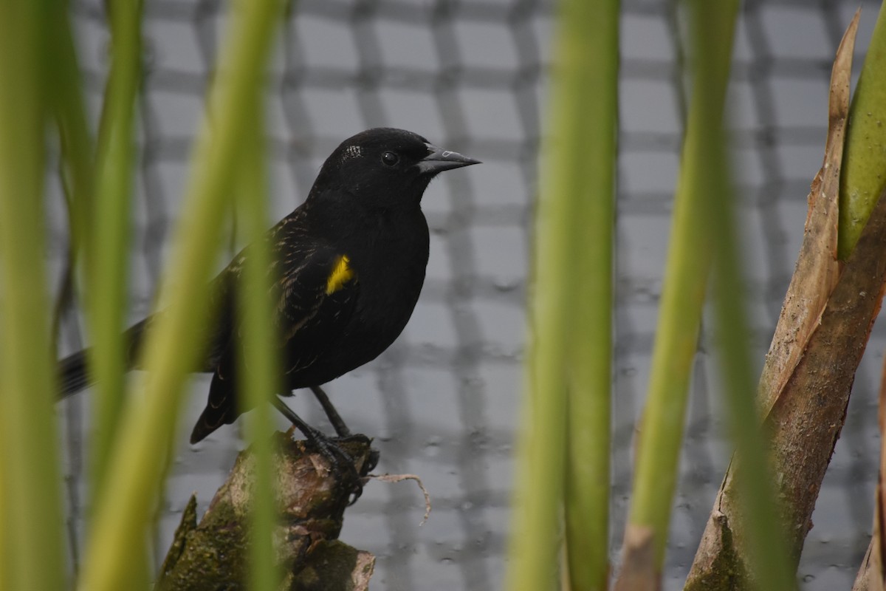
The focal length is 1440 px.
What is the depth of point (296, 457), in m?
0.430
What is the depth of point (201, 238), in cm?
23.2
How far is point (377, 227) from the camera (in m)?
0.457
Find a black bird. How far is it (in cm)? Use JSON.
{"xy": [325, 276], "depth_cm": 44.9}
